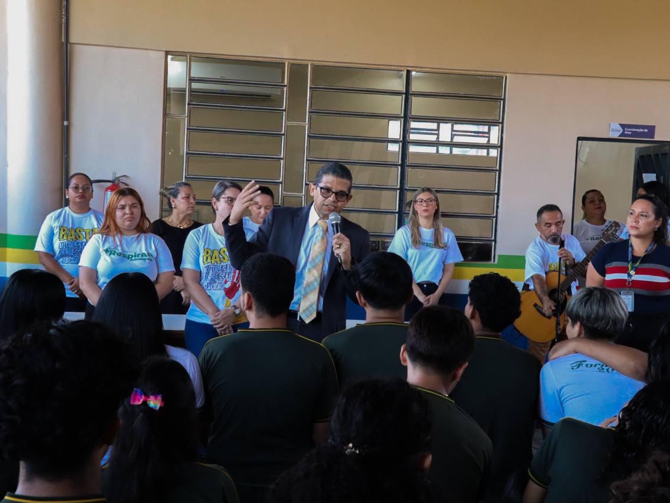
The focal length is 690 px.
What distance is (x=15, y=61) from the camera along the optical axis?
5.73 meters

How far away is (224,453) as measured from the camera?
2.30 m

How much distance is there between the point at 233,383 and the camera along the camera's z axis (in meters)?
2.30

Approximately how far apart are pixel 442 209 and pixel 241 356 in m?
4.52

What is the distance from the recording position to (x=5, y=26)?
19.0ft

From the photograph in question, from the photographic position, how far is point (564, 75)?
21.2ft

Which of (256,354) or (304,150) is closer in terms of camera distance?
(256,354)

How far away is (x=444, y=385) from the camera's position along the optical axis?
2.11m

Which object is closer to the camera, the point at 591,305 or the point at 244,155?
the point at 591,305

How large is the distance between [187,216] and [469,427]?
3831mm

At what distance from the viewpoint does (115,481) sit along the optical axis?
1498 millimetres

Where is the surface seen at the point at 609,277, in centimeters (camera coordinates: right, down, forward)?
(164, 16, 410)

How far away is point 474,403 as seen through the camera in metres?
2.53

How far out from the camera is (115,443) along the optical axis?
155cm

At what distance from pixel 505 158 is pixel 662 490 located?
561cm

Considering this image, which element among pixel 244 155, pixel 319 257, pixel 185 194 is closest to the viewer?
pixel 319 257

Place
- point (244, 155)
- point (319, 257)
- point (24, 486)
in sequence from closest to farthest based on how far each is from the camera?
1. point (24, 486)
2. point (319, 257)
3. point (244, 155)

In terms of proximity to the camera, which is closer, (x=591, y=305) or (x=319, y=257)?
(x=591, y=305)

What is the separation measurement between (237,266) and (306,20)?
341 cm

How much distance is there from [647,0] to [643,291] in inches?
146

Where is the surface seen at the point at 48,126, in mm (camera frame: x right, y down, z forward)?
(-2396, -1045, 5747)

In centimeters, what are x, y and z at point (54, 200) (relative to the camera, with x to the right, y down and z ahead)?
(-236, -43, 578)

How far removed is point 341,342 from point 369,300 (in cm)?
26
